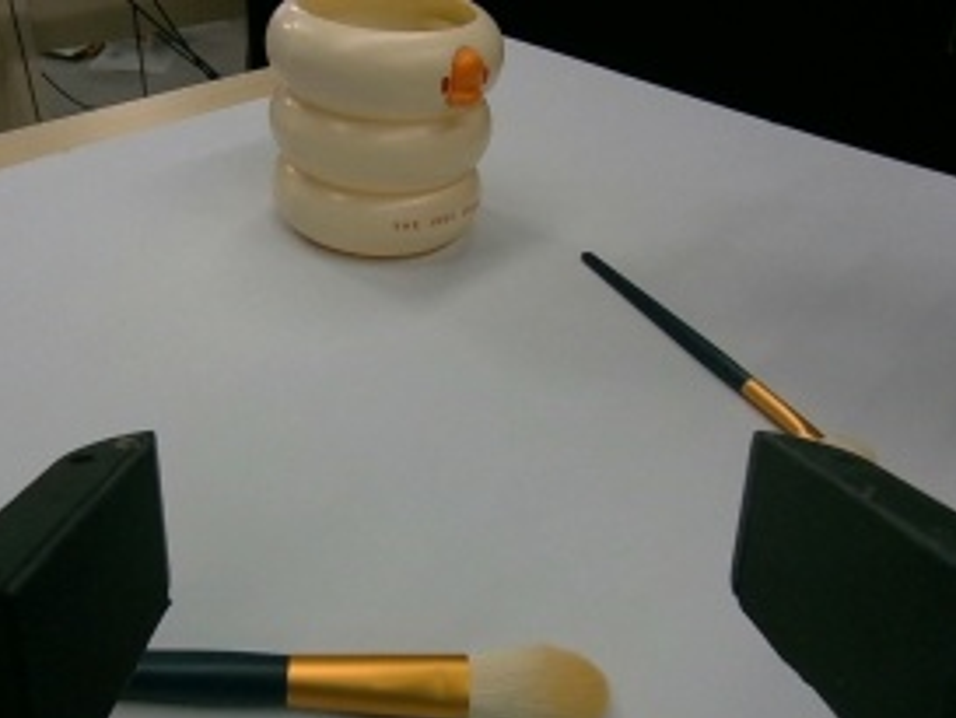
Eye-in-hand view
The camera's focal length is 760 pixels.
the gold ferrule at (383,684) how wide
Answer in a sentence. The gold ferrule at (383,684) has a width of 1.4 cm.
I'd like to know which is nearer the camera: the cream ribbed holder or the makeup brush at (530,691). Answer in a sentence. Of the cream ribbed holder and the makeup brush at (530,691), nearest the camera position is the makeup brush.
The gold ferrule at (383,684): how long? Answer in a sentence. The estimate for the length of the gold ferrule at (383,684) is 4.5 cm.
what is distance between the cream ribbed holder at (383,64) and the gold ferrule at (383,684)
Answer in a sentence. As the crow flies, the cream ribbed holder at (383,64) to the gold ferrule at (383,684) is 23.1 cm.
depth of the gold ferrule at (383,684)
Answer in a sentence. Relative to the camera, the gold ferrule at (383,684) sits at a depth of 19.2 cm.
